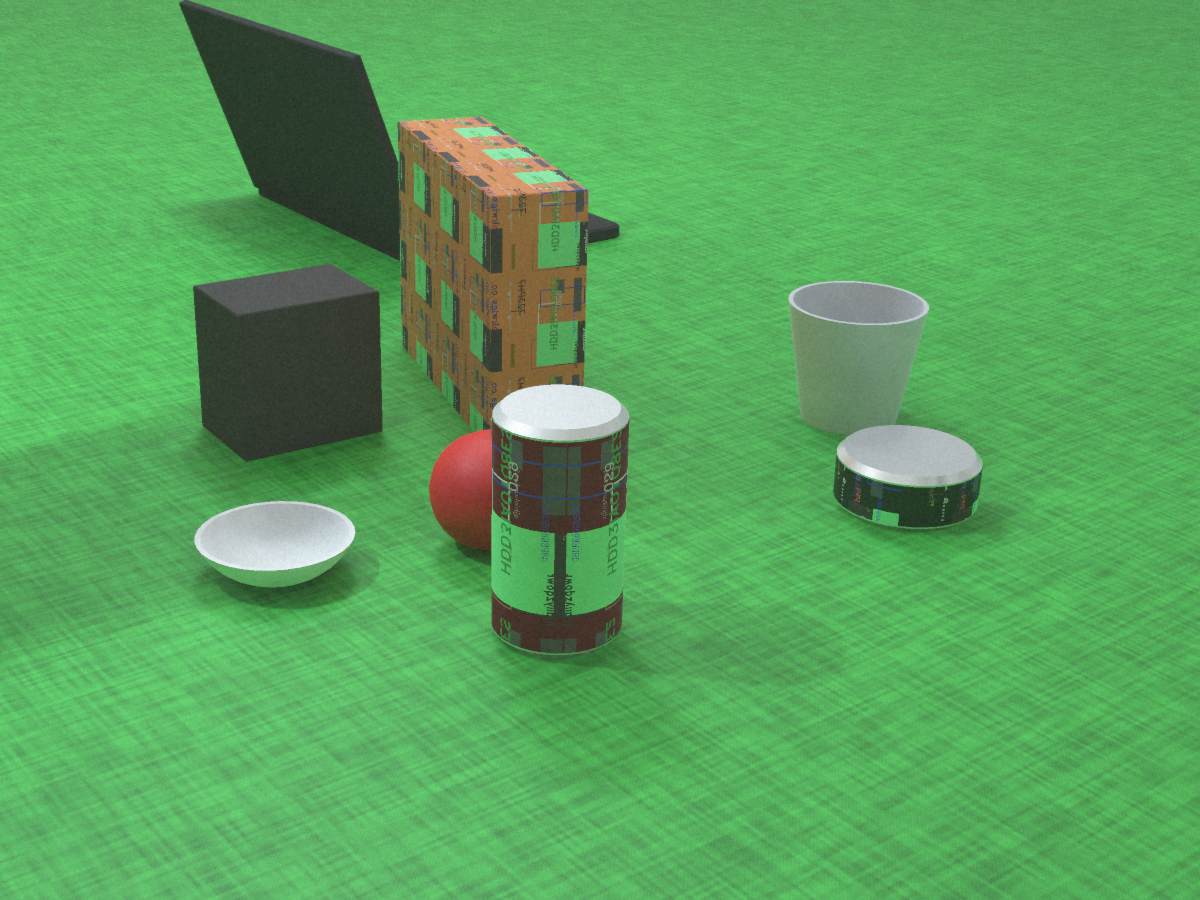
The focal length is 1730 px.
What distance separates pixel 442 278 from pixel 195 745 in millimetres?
447

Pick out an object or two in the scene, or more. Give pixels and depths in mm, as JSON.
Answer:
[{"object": "box", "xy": [489, 264], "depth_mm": 1040}, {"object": "laptop", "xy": [310, 126], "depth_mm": 1446}]

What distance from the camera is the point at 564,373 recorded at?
108.4 cm

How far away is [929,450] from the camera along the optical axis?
1.019m

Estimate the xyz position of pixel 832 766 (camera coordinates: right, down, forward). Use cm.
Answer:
(10.4, 14.1, 77.2)

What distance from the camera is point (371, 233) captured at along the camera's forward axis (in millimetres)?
1469

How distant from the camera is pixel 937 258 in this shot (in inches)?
59.21

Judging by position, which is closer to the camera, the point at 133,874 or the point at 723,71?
the point at 133,874

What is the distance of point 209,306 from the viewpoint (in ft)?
3.474

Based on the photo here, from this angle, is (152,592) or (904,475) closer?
(152,592)

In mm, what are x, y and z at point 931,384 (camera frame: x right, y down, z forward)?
(233, -46, 1219)

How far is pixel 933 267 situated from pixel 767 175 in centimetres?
32.6

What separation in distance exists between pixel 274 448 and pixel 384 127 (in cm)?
37.6

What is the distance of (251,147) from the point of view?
158.2 cm

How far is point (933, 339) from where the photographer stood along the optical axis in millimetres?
1307

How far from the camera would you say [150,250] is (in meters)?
1.462

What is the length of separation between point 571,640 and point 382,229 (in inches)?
26.81

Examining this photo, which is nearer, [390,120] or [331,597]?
[331,597]
